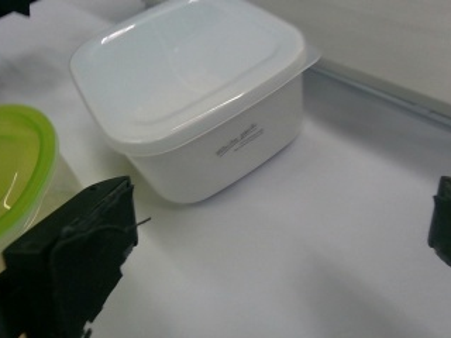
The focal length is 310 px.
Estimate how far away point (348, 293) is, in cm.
14.3
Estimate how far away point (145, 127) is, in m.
0.138
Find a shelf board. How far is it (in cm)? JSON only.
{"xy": [450, 64], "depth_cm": 19.8}
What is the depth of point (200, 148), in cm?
15.2
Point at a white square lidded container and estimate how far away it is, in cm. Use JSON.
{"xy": [196, 90], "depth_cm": 15.1}
